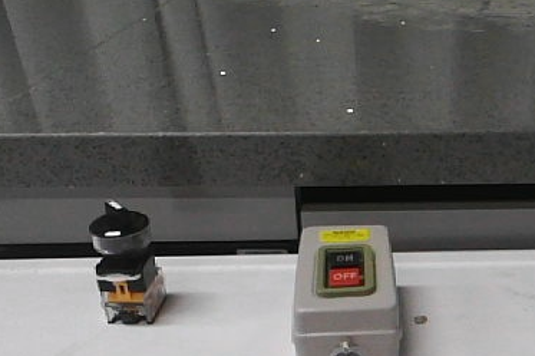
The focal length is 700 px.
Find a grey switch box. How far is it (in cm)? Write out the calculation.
Location: (346, 302)
Edge pixels: (293, 303), (399, 303)
Span in pixels = 399 - 293 = 106 px
Actual span ≈ 5.7 cm
Depth = focal length * actual span / span in pixels = 700 * 5.7 / 106 = 37.6 cm
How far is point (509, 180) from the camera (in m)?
0.488
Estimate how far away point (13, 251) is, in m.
0.529
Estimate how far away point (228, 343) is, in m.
0.427
